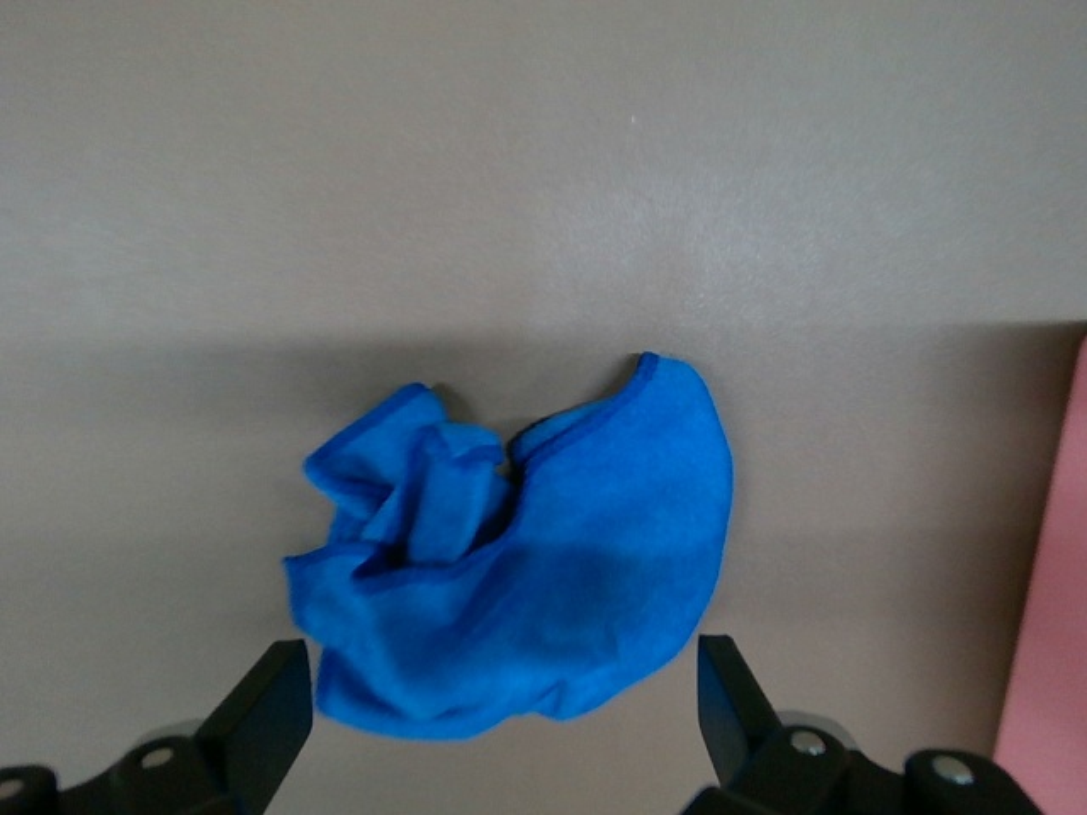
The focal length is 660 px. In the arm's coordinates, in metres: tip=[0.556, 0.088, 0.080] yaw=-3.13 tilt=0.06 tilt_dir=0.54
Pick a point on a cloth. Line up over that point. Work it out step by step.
Cloth: pixel (544, 576)
Where the gripper would land: (523, 556)
Error right in the picture ~ 0.007 m
Error up in the picture ~ -0.006 m
Picture right, in the arm's axes = (cos(yaw), sin(yaw)) = (cos(-3.13), sin(-3.13)) = (-1.000, -0.012)
Picture up, in the arm's axes = (-sin(yaw), cos(yaw)) = (0.012, -1.000)
Move = error right * picture right + error up * picture up = 0.007 * (-1.000, -0.012) + (-0.006) * (0.012, -1.000) = (-0.007, 0.006) m
Target = tip + move = (0.556, 0.088) + (-0.007, 0.006) = (0.549, 0.094) m
Distance to move = sqrt((-0.007)**2 + 0.006**2) = 0.009 m
Lined up already (within 0.02 m)? 0.009 < 0.02, so yes
